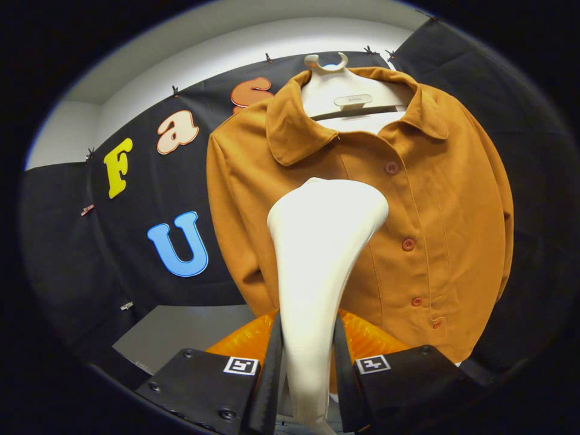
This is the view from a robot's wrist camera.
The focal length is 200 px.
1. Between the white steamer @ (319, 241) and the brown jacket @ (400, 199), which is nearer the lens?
the white steamer
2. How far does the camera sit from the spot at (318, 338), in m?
0.099 m
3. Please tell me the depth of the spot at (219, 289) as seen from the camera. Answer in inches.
33.5 in
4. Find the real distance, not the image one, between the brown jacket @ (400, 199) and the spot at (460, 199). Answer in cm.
9.4 cm
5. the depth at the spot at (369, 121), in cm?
20.1 cm
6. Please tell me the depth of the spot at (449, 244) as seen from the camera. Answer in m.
0.194 m
